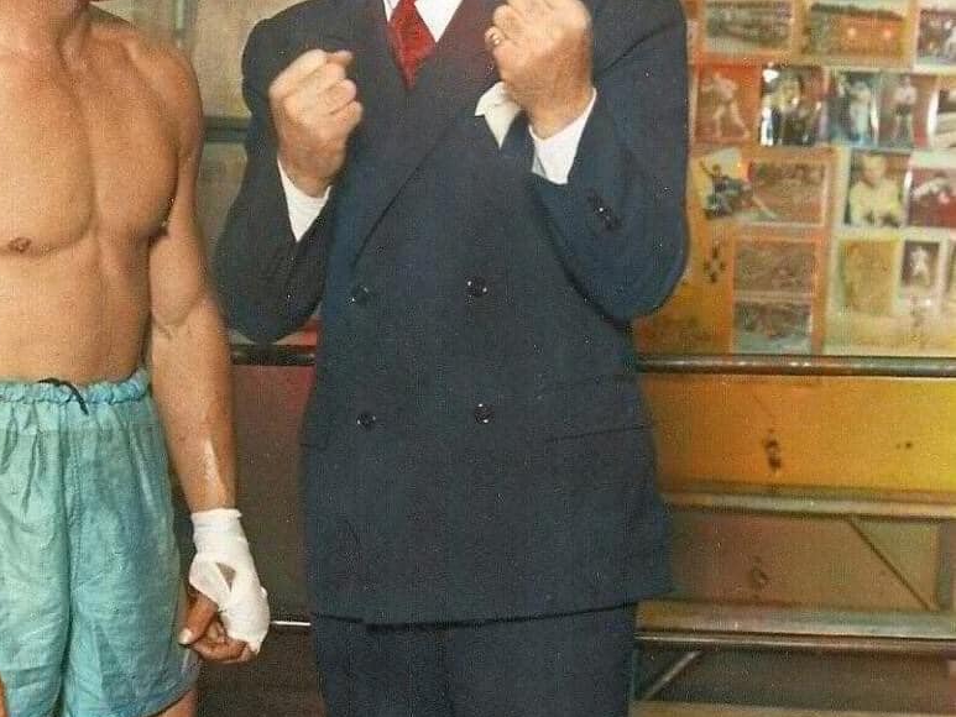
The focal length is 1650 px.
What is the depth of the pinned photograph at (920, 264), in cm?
205.9
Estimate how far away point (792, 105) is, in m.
2.033
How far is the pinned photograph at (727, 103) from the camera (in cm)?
202.0
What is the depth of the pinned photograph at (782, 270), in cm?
209.8
